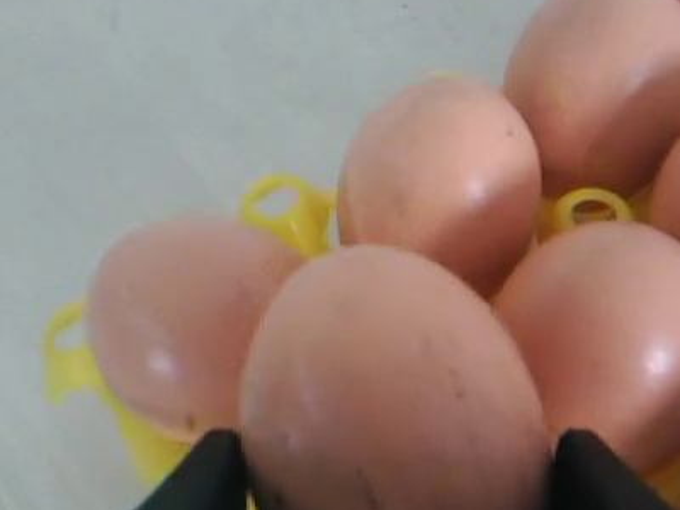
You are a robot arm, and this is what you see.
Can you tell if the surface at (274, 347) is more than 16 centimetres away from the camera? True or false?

false

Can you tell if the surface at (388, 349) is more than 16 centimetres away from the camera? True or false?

false

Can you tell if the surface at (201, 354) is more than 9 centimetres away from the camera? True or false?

true

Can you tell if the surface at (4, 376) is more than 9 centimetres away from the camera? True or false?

true

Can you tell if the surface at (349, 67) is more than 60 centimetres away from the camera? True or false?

false

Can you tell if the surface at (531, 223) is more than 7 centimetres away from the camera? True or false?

true

